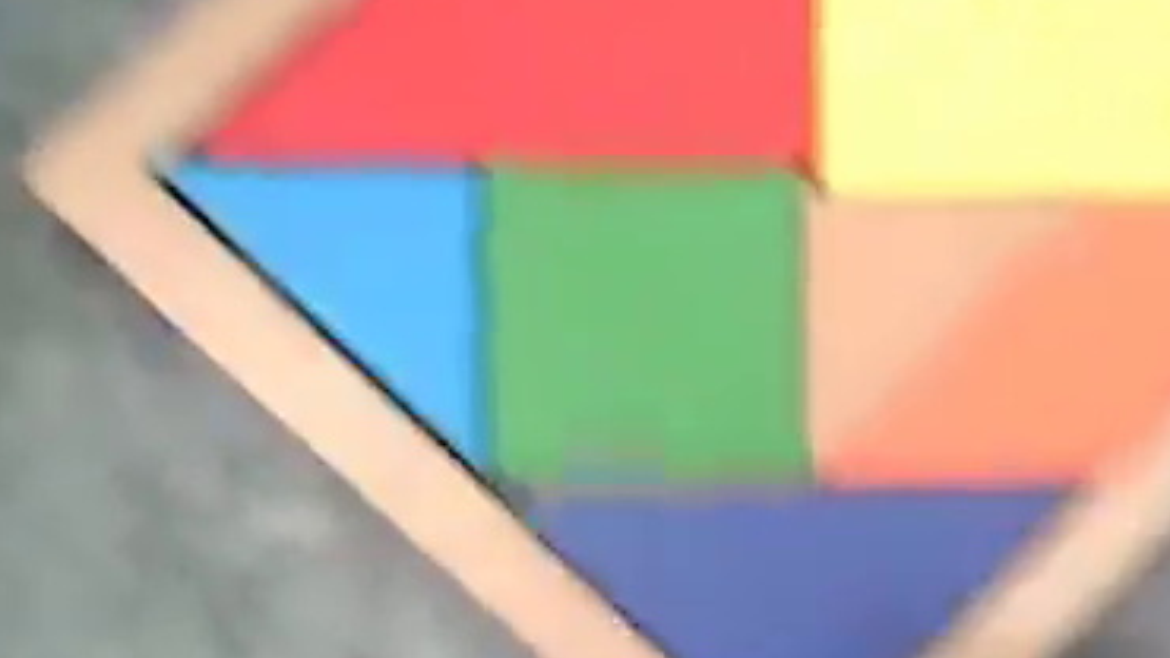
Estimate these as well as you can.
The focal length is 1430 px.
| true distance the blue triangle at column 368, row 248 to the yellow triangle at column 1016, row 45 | 0.075 m |
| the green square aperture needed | 0.034 m |
